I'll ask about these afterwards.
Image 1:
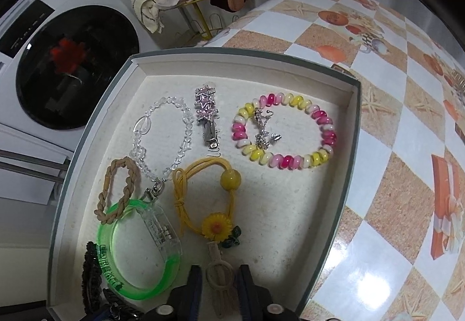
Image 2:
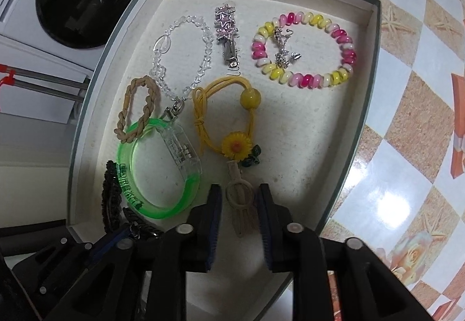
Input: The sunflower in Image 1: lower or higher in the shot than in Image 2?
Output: Lower.
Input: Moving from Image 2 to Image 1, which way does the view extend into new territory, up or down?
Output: Up.
